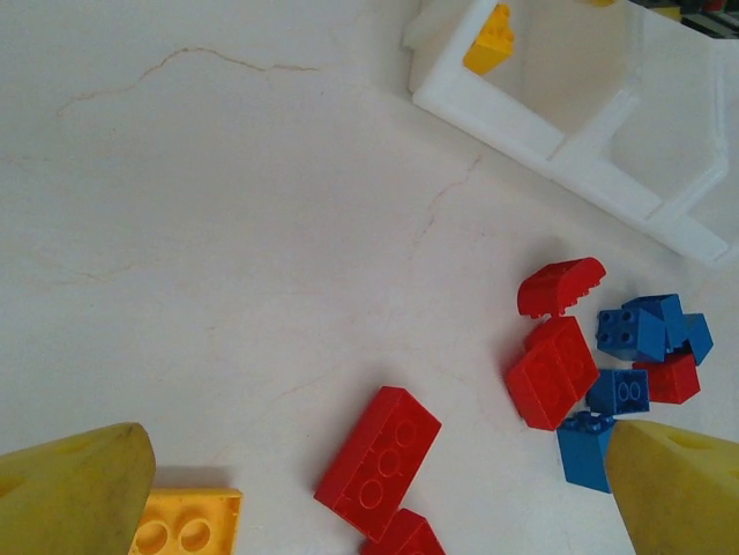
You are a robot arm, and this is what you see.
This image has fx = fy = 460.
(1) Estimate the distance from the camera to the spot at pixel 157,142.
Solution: 19.7 cm
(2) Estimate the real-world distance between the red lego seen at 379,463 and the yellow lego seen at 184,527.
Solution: 8.6 cm
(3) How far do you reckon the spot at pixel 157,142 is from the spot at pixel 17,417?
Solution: 11.9 cm
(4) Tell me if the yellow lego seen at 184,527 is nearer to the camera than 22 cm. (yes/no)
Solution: yes
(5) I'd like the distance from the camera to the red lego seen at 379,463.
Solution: 21.1 cm
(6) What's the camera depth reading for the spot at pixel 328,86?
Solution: 24.8 cm
